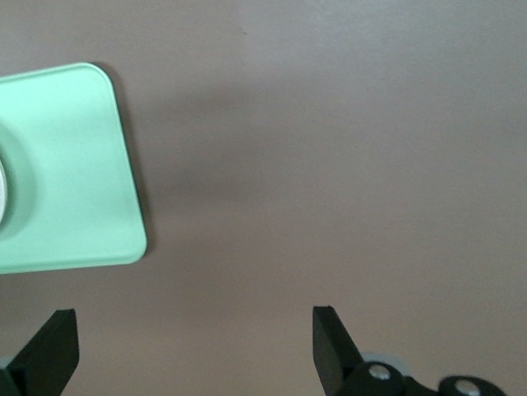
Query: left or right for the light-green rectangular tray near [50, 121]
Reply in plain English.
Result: I'm going with left.
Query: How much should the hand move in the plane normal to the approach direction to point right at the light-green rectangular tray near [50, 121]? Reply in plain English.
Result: Move the gripper 205mm to the left and 77mm up.
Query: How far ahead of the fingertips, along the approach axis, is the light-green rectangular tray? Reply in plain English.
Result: Estimated 359mm.
